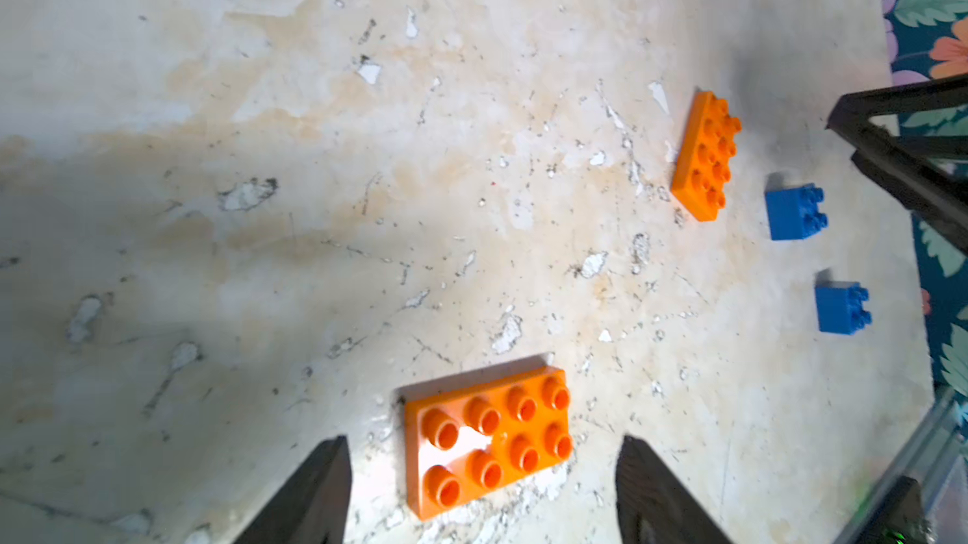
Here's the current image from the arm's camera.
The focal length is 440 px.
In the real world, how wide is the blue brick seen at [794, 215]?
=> 3.4 centimeters
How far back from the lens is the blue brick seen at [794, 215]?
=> 29.1 centimeters
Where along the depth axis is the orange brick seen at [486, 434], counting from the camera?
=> 14.2 centimeters
